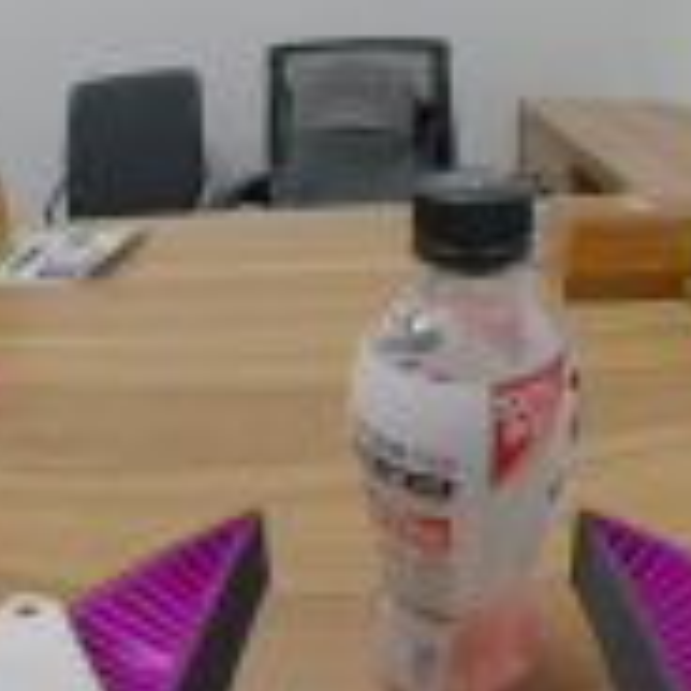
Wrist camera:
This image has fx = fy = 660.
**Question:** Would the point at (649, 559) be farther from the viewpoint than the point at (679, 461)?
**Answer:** nope

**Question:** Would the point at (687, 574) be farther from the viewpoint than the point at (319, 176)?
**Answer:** nope

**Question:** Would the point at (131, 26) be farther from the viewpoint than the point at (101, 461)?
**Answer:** yep

